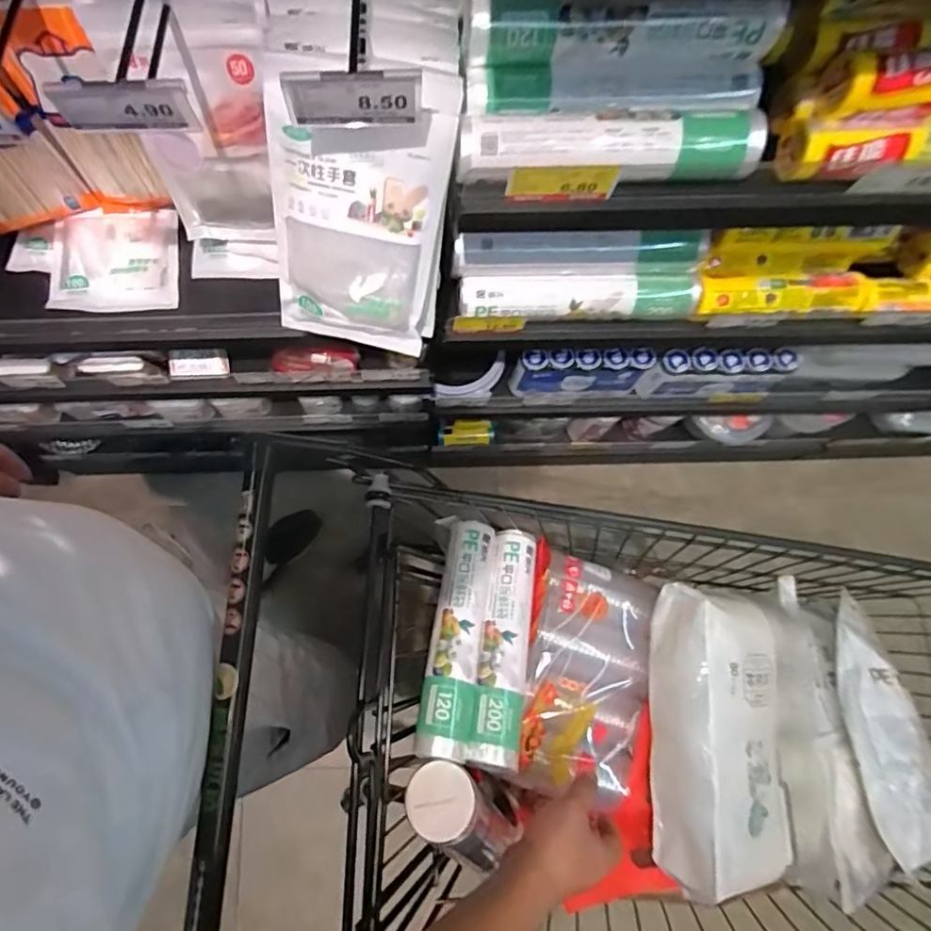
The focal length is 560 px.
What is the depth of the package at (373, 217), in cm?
55.0
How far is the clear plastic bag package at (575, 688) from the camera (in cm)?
63.2
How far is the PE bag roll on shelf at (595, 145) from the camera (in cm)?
48.9
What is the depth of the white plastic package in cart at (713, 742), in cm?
60.4
